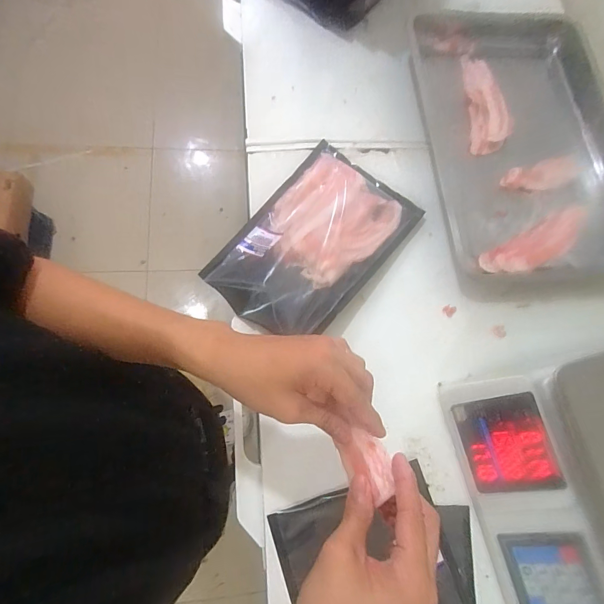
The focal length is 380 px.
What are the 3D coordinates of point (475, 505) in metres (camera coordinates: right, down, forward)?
(0.219, 0.257, 0.477)

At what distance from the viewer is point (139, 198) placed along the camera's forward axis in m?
1.818

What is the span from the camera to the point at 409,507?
27.7 cm

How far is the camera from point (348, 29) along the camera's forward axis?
672mm

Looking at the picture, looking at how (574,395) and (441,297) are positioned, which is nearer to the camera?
(574,395)

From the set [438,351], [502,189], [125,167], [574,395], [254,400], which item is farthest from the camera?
[125,167]

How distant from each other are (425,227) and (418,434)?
306 mm

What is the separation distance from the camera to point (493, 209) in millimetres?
610

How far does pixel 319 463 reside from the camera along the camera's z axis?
0.489 m

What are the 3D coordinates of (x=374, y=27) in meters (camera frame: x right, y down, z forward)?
(0.128, -0.486, 0.666)

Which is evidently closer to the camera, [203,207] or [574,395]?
[574,395]

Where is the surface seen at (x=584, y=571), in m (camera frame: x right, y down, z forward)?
(0.310, 0.296, 0.414)

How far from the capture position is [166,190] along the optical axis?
1.805m

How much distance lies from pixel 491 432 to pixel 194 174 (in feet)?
5.524

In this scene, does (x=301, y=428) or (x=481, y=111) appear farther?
(x=481, y=111)

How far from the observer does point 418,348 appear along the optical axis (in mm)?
539

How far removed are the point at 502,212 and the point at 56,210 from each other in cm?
188.8

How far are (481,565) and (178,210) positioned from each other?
1808 millimetres

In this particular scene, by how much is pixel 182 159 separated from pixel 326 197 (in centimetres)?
139.8

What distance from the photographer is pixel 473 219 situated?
60.3 cm

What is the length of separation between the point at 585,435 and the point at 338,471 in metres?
0.290

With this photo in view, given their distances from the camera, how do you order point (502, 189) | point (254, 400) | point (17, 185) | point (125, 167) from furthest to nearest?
point (125, 167) → point (17, 185) → point (502, 189) → point (254, 400)

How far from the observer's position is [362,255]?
0.549m
